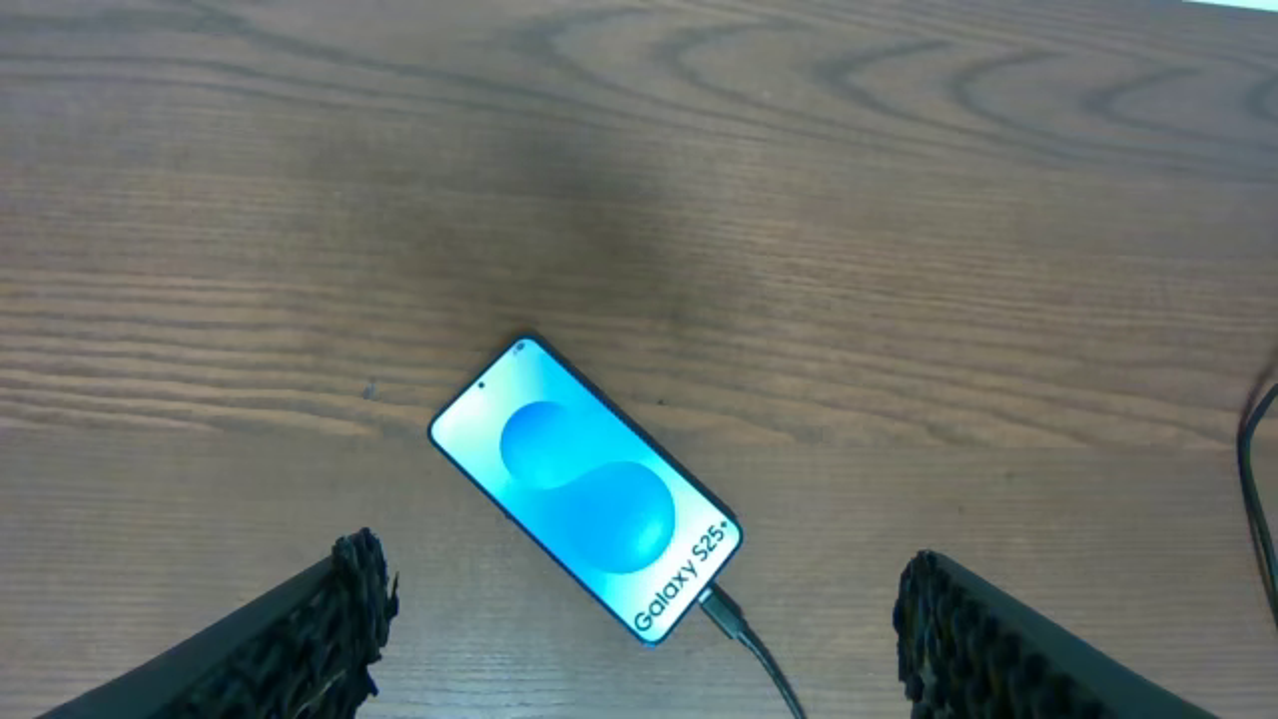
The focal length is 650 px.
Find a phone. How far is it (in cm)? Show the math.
Location: (620, 512)
Endpoints: (476, 379), (701, 591)
Apparent span = √((701 − 476)² + (591 − 379)²) = 309 px
Actual span ≈ 15.5 cm
Distance from the camera = focal length × actual span / apparent span = 650 × 15.5 / 309 = 32.6 cm
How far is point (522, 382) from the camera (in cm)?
33.5
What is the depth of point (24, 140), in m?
0.345
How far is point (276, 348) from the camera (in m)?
0.333
